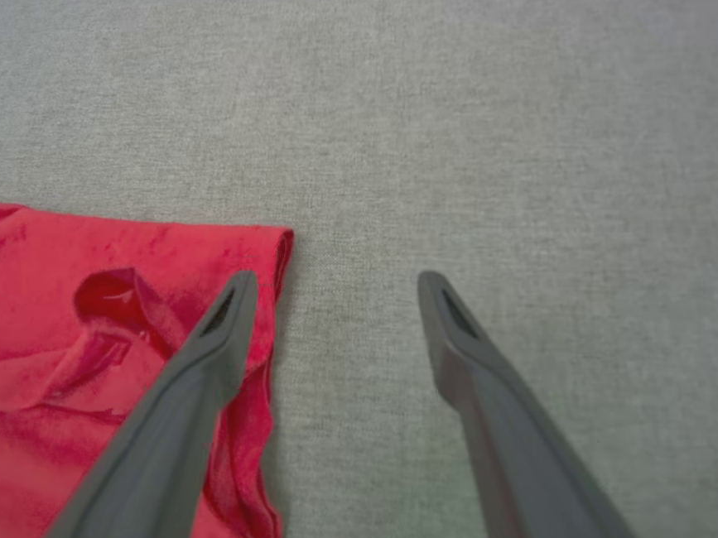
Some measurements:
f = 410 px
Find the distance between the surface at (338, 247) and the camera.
15.8 centimetres
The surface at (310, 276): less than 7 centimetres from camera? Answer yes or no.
no
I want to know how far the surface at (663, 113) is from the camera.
16.6 centimetres
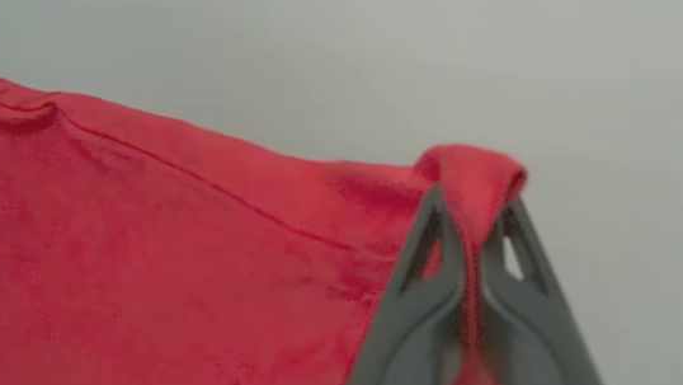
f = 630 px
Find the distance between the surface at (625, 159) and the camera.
38.3 centimetres
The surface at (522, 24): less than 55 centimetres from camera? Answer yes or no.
yes
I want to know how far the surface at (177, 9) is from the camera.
52.7 centimetres
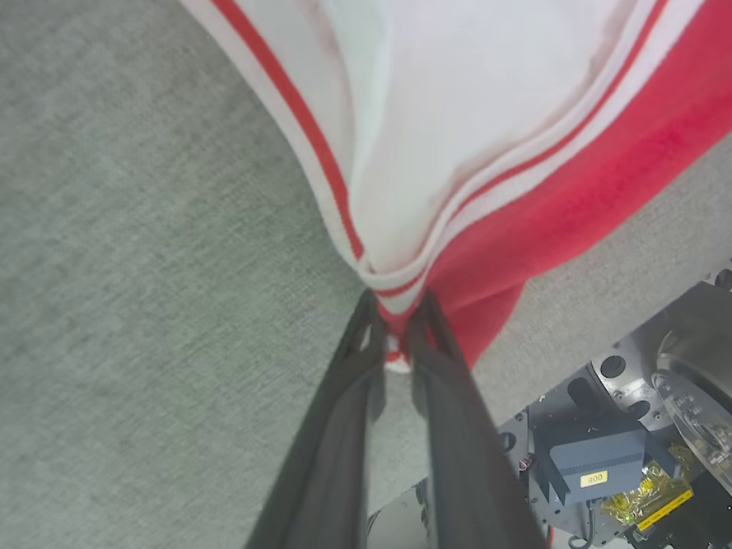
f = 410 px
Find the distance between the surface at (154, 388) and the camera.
12.0 centimetres
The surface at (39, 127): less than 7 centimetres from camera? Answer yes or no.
no
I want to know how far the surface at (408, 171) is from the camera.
9.5 centimetres
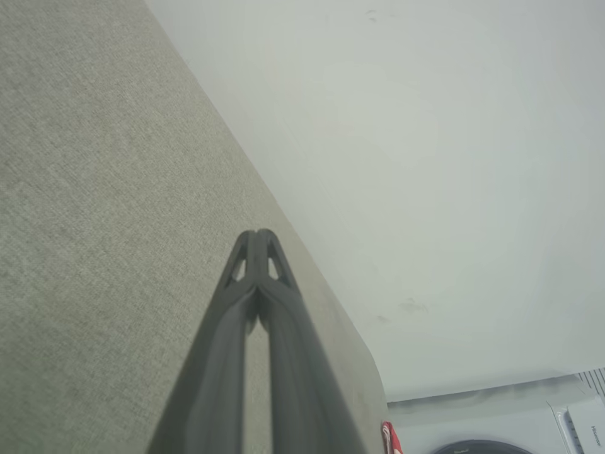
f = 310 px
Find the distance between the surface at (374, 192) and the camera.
69.6 centimetres
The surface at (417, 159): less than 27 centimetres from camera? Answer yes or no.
no
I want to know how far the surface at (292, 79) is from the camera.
56.0 centimetres
